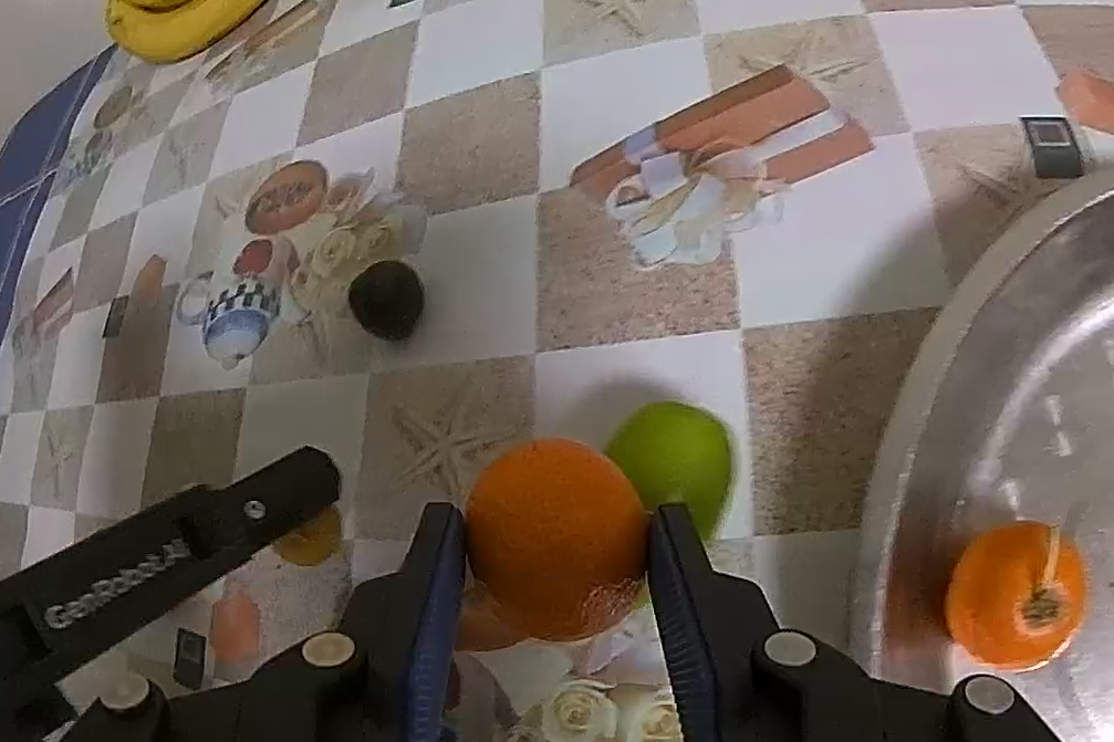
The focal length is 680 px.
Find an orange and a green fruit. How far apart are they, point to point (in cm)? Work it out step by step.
Orange: pixel (1009, 614), depth ≈ 11.6 cm
Green fruit: pixel (672, 449), depth ≈ 16.1 cm
Gap in the image plane ≈ 8.0 cm
Depth gap = 16.1 − 11.6 = 4.5 cm
Straight-line distance = √(gap in the image plane² + depth gap²) = √(8.0² + 4.5²) = 9.2 cm
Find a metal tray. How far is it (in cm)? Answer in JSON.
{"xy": [1095, 384], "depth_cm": 14.6}
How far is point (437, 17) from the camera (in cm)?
30.3
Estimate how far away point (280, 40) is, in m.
0.36
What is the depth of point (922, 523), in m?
0.14
